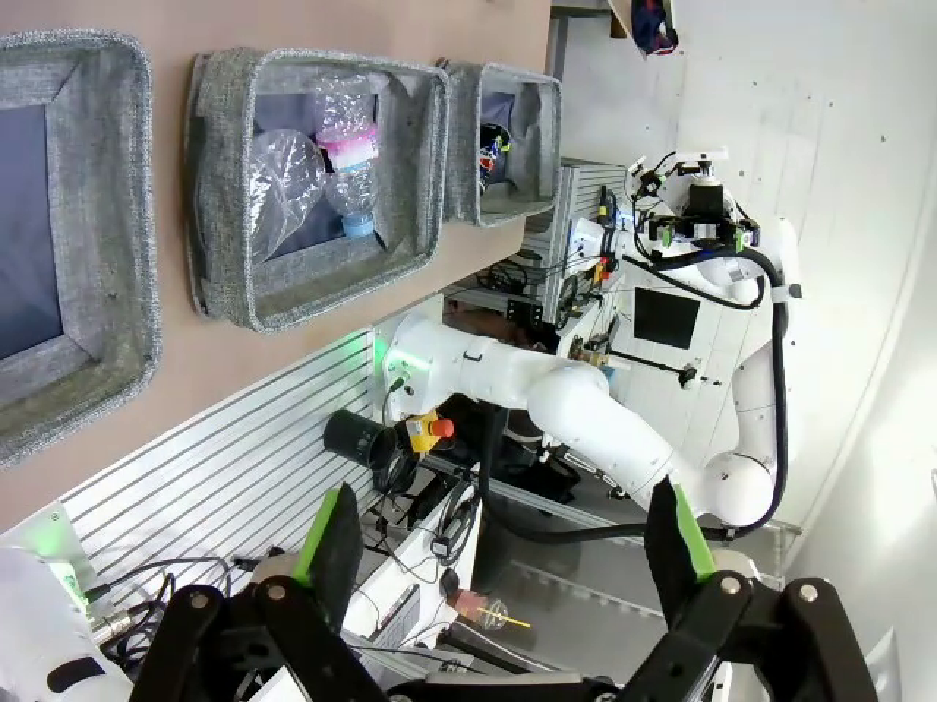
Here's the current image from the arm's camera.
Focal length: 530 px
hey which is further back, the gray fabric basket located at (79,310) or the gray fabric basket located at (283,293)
The gray fabric basket located at (283,293).
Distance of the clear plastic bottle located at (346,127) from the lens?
~17.8 inches.
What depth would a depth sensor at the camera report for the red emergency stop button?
~43.6 inches.
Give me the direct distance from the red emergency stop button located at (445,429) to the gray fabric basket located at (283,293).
~26.4 inches.
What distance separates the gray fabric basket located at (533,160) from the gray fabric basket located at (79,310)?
~29.4 inches.
